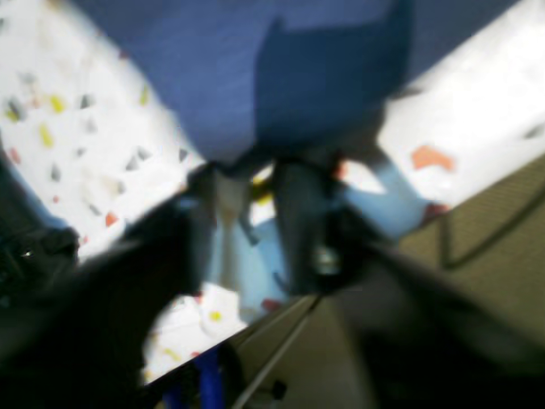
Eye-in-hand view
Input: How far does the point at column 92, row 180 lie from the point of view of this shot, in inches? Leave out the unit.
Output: 5.7
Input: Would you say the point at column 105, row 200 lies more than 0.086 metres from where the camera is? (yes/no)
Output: Yes
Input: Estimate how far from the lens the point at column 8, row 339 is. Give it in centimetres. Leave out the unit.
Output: 4.9
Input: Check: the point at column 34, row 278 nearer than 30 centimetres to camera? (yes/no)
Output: Yes
